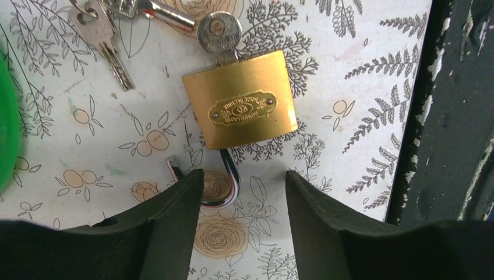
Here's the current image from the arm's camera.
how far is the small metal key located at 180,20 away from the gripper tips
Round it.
Approx. 9 centimetres
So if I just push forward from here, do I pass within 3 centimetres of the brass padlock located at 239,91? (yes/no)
No
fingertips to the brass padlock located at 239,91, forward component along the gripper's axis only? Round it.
Approx. 1 centimetre
